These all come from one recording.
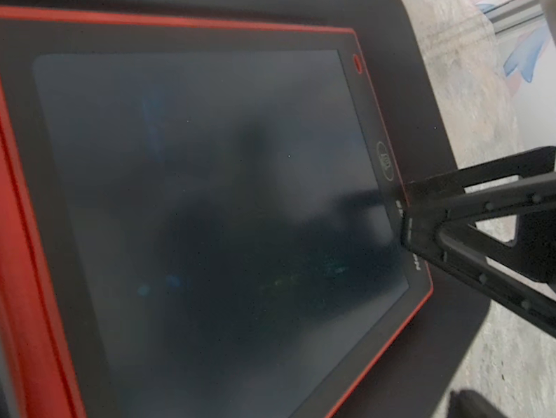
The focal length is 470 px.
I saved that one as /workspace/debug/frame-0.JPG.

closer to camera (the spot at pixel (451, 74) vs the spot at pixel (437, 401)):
The spot at pixel (437, 401)
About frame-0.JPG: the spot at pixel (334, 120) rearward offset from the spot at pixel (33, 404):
5.0 inches
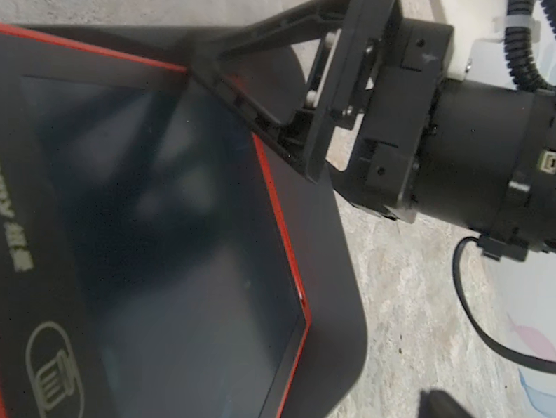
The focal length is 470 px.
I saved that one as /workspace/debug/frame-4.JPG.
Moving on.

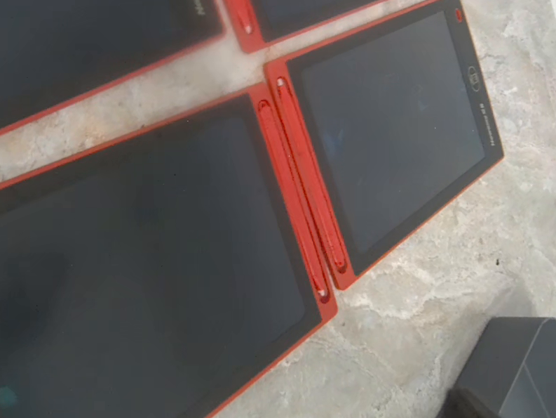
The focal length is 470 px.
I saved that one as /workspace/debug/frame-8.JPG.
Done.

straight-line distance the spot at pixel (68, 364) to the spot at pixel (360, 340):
7.5 inches
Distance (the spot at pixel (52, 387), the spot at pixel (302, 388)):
5.9 inches
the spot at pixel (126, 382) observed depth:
9.1 inches
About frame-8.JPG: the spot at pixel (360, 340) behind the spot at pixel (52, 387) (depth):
4.9 inches
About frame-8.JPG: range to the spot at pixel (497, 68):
17.6 inches
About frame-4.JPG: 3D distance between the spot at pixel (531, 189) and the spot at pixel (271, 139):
3.6 inches
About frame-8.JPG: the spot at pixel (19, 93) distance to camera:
7.6 inches
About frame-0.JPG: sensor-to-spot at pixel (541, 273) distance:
8.2 inches
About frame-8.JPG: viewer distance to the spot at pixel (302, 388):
11.9 inches
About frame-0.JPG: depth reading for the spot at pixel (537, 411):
17.7 inches
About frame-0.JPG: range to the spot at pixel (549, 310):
7.5 inches
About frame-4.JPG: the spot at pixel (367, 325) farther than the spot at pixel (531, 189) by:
6.5 inches
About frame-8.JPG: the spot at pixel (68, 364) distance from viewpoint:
8.4 inches
